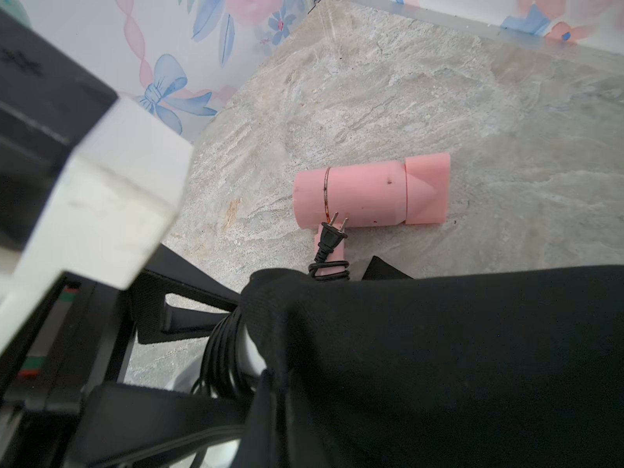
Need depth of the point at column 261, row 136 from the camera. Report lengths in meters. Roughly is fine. 0.42 m.
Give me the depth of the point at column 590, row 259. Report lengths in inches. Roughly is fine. 10 in.
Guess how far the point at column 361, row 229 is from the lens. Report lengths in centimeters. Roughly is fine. 32 cm.
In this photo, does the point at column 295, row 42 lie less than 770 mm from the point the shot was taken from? Yes.
